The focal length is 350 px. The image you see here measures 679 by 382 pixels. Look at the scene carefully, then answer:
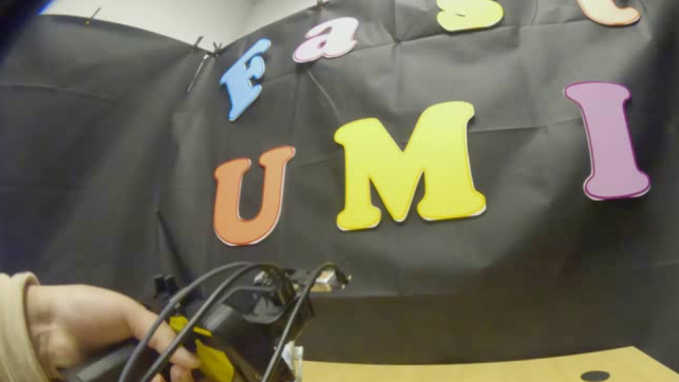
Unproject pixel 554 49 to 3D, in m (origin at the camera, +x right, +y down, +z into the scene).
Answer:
(0.503, -0.460, 0.685)

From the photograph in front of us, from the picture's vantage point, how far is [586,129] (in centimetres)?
56.5

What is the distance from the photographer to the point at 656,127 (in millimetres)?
483

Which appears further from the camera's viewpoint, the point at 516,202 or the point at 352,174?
the point at 352,174

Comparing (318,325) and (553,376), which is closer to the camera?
(553,376)

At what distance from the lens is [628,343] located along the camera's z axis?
16.69 inches

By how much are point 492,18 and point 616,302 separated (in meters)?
0.936

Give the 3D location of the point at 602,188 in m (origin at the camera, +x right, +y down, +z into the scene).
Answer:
(0.503, -0.029, 0.518)

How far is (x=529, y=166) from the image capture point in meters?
0.621

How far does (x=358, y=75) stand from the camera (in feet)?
3.192

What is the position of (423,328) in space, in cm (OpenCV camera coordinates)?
(17.0, 33.3, 65.2)

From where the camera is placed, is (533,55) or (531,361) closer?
(531,361)

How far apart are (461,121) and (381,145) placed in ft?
0.685

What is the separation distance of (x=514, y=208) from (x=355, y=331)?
0.480 meters

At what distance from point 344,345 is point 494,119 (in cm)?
69.7

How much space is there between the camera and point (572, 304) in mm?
509

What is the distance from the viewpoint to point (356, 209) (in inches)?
32.58

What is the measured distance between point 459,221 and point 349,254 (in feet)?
0.906

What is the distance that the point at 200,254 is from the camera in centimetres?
104.5

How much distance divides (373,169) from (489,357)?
0.567 meters

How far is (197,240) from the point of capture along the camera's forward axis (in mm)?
1070

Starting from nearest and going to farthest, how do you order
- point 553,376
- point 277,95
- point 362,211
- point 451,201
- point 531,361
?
1. point 553,376
2. point 531,361
3. point 451,201
4. point 362,211
5. point 277,95

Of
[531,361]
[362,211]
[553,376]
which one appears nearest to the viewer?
[553,376]
